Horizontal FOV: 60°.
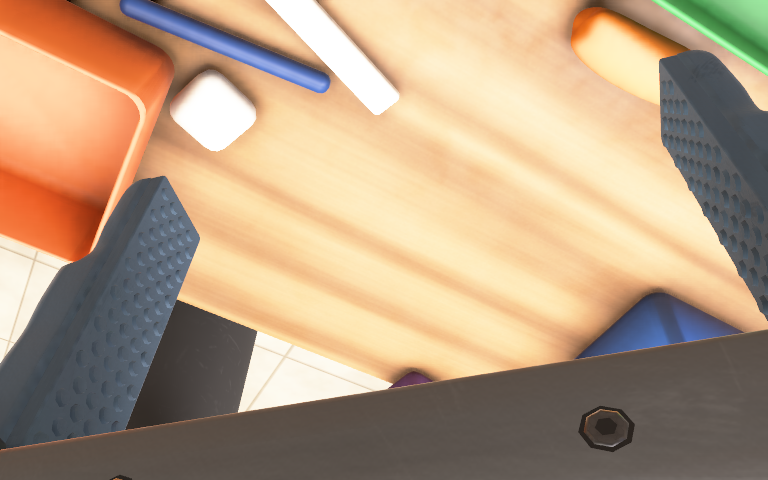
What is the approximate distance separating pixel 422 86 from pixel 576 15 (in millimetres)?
84

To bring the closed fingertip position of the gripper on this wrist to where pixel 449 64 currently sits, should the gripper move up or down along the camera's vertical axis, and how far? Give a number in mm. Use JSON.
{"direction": "up", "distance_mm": 73}

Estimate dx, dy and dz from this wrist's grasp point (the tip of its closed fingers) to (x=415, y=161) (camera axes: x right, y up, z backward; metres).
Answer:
(0.013, 0.026, -0.235)

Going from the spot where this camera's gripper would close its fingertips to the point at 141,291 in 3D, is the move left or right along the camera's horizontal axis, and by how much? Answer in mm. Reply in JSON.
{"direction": "left", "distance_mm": 55}

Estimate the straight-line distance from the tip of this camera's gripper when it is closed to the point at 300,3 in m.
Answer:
0.202

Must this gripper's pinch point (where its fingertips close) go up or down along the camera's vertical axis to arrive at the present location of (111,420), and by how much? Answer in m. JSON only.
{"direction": "down", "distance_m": 0.051}

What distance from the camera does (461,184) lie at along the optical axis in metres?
0.397

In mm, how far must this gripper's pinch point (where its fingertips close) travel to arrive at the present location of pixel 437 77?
214

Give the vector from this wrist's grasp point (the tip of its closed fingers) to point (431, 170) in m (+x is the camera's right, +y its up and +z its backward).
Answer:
(0.023, 0.022, -0.238)

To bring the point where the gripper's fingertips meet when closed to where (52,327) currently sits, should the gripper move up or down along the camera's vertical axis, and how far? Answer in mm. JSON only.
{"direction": "down", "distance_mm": 34}

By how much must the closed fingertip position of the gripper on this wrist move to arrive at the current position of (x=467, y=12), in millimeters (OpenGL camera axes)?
(37, 94, -181)

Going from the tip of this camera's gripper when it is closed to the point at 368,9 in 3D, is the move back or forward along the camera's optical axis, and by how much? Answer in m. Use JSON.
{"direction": "forward", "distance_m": 0.181}

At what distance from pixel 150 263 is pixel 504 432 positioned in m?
0.102

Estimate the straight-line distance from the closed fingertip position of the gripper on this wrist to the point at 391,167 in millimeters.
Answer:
239

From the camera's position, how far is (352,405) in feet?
0.232

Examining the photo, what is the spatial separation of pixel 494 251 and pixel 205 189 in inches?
7.21

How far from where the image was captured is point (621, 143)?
377mm

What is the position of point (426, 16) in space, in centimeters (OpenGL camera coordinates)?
(2.1, 11.2, -33.6)

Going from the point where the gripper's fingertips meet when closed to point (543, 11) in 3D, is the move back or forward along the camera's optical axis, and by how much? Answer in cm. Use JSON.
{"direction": "forward", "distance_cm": 17.9}

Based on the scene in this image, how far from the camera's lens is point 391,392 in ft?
0.232
